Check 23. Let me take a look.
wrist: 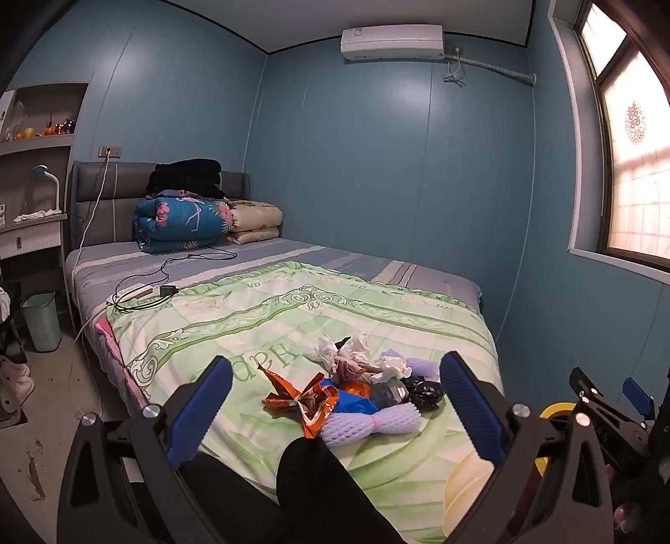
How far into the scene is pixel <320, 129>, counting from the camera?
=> 2007 millimeters
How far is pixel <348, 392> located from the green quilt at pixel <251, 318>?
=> 396 millimeters
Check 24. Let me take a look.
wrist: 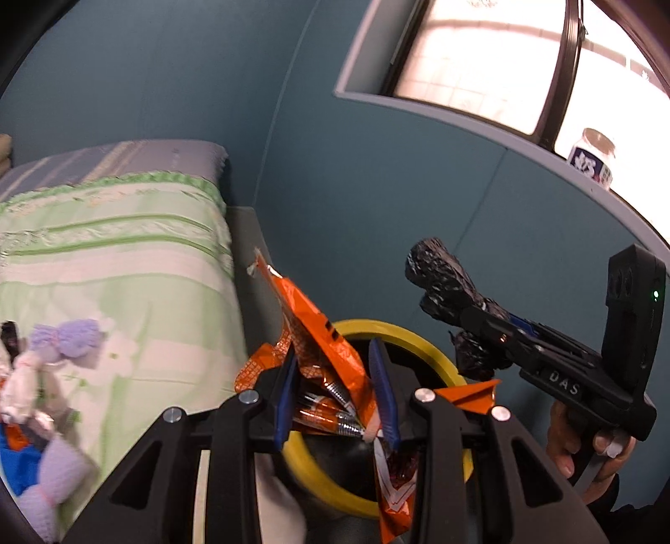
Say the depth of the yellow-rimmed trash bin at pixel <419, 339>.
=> 372 millimeters
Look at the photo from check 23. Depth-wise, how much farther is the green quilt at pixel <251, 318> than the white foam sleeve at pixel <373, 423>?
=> 368 millimeters
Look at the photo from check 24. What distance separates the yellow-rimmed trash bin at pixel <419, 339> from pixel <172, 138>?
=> 1662 millimeters
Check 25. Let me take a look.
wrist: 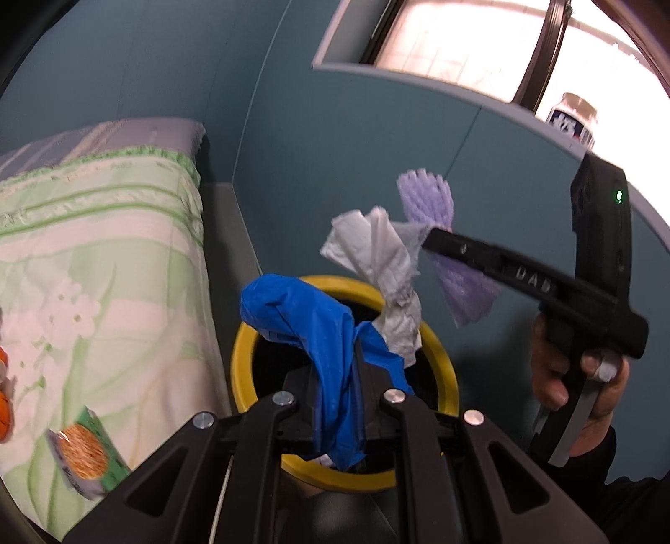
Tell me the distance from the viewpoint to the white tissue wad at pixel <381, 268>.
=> 181 millimeters
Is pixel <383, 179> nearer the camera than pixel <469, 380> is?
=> No
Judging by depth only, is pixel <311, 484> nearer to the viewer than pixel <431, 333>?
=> Yes
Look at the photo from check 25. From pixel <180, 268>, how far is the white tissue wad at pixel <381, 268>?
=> 299 millimeters
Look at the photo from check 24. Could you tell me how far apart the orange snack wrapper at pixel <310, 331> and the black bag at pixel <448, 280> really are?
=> 125 millimeters
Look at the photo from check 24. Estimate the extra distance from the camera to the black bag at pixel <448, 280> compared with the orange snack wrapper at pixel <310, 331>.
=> 81 millimeters
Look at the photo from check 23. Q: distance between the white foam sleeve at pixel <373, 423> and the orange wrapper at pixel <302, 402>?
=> 103 millimeters
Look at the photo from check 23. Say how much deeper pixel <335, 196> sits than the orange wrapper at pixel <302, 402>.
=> 1753 millimeters
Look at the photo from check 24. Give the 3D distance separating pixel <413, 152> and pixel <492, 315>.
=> 419 millimeters
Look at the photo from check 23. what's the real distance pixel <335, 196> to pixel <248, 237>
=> 794 millimeters
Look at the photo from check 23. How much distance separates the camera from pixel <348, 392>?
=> 380 millimeters
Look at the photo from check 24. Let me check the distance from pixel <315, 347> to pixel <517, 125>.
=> 636 millimeters
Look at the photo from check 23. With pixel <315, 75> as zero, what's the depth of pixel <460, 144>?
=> -350 millimeters
